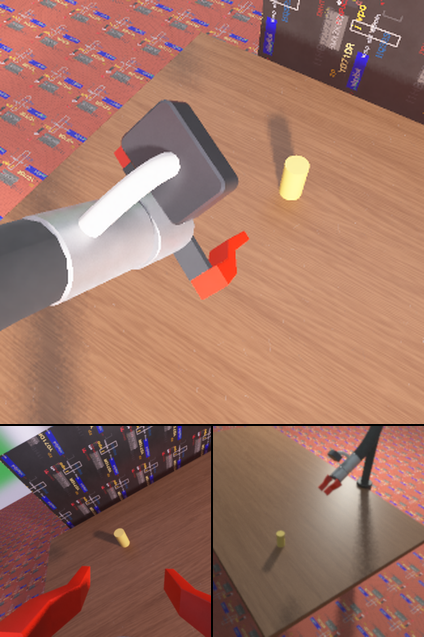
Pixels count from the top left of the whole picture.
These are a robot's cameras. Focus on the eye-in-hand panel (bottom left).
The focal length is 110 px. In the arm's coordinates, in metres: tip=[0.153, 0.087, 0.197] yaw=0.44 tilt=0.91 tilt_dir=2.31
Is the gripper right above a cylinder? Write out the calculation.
Cylinder: pixel (121, 537)
Going straight down, the gripper lands at: (153, 607)
Offset right in the image ≈ -0.053 m
Offset up in the image ≈ 0.164 m
Image right, in the arm's axes = (cos(yaw), sin(yaw)) = (cos(0.44), sin(0.44)) = (0.905, 0.426)
Image up, in the arm's axes = (-sin(yaw), cos(yaw)) = (-0.426, 0.905)
Move = offset right × image right + offset up × image up = -0.053 × (0.905, 0.426) + 0.164 × (-0.426, 0.905) = (-0.118, 0.126) m
Goal = tip + move = (0.153, 0.087) + (-0.118, 0.126) = (0.035, 0.213) m
Distance to move = √((-0.118)² + 0.126²) = 0.173 m
Lined up (within 0.02 m)? 0.173 ≥ 0.02, so no
